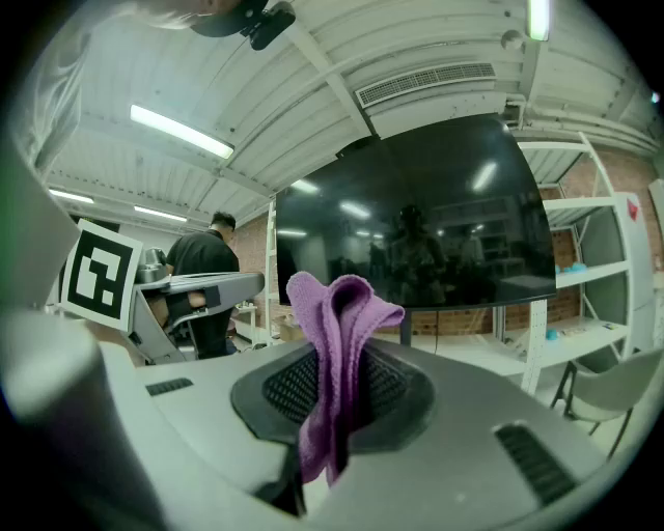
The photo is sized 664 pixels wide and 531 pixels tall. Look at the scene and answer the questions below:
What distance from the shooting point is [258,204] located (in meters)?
2.778

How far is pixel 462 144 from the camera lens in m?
0.383

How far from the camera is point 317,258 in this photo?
0.740 meters

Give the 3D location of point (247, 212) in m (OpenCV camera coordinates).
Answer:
(-1.952, -1.146, 3.050)

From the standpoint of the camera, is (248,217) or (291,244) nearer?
(291,244)

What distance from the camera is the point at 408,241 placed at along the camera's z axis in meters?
0.523

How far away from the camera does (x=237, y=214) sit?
3434 mm

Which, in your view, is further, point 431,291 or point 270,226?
point 270,226

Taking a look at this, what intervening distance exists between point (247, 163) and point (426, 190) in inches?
99.46

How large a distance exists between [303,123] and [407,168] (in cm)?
165.6

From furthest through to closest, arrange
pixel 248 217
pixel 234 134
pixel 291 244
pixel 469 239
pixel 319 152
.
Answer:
pixel 248 217
pixel 319 152
pixel 234 134
pixel 291 244
pixel 469 239

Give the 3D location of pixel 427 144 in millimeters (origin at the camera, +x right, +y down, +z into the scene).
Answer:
(342, -451, 452)

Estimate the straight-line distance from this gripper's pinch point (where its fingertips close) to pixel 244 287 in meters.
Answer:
0.109

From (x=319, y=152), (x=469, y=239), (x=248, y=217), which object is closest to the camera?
(x=469, y=239)

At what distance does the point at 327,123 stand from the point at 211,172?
1.545 metres

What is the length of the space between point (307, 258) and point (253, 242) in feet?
8.791

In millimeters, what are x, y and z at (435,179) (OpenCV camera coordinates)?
(344, -296, 455)

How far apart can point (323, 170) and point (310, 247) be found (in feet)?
1.306

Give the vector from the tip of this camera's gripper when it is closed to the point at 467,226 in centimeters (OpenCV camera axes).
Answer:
(42.7, -17.5, 30.4)

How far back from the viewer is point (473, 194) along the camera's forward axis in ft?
1.275

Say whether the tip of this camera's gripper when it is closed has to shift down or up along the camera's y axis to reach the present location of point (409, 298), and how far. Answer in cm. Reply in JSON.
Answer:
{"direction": "down", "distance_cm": 6.7}

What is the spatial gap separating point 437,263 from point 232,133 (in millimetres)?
2401

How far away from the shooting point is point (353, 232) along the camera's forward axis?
0.638 m

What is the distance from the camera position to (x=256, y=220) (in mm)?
2952

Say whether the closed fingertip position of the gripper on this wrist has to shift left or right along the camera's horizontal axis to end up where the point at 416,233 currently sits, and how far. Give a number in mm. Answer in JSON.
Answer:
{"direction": "right", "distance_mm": 285}

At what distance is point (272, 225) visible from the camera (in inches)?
61.07

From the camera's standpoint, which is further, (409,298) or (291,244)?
(291,244)
